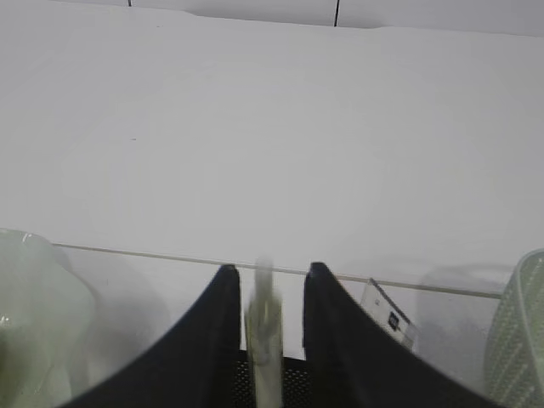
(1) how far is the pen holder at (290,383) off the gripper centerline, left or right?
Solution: right 0.4 inches
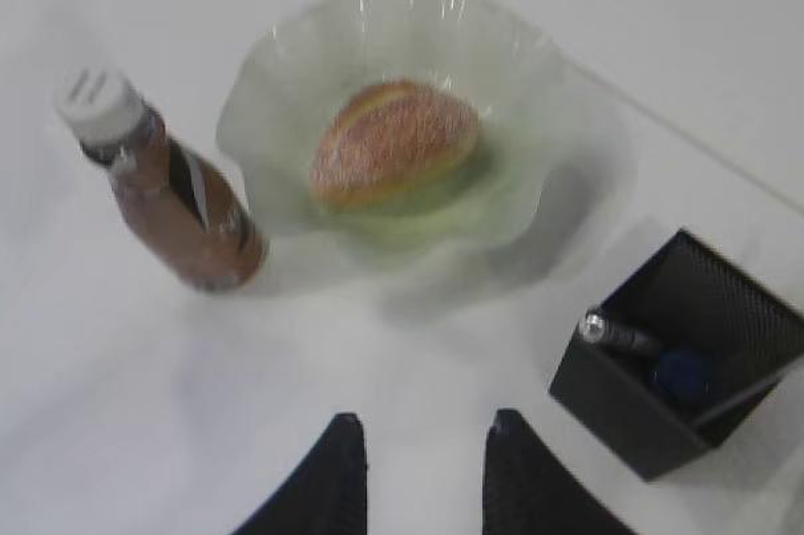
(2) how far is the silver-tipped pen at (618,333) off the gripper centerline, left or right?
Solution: right 3.4 inches
